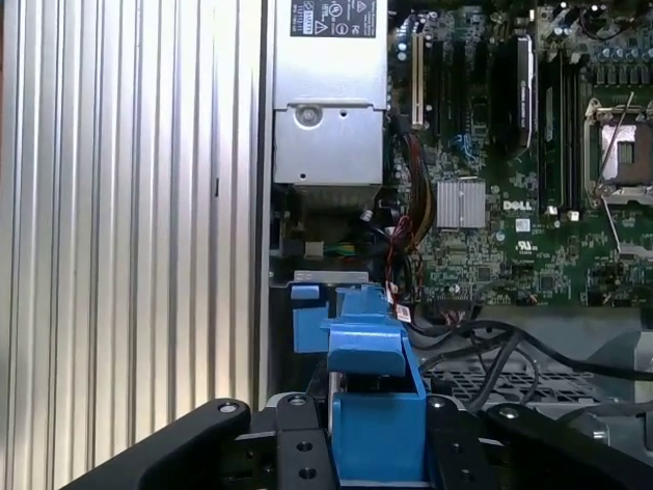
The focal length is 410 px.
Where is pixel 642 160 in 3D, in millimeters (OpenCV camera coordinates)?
(294, -79, 378)

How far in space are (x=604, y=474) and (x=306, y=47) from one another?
0.234 m

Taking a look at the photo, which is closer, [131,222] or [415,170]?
[415,170]

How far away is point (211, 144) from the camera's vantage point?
1.319 feet

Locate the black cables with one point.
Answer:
[484, 339]

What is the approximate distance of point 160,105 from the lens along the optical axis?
404 millimetres

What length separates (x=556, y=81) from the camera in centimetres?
37.1

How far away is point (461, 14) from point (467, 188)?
0.165 meters

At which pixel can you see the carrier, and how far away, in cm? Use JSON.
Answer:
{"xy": [375, 412], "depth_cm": 10.7}

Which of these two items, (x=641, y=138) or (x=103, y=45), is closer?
(x=641, y=138)

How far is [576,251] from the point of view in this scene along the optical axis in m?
0.376

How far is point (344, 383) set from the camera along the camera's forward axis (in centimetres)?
11.6

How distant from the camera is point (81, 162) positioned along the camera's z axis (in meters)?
0.401

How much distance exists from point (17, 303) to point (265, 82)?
0.346m

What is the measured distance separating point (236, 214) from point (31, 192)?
0.203 meters

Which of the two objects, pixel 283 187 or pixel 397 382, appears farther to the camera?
pixel 283 187

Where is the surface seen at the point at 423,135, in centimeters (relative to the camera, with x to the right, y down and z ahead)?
(8.9, -10.1, 37.9)

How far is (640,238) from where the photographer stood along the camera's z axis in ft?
1.239

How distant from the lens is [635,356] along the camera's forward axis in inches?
11.64
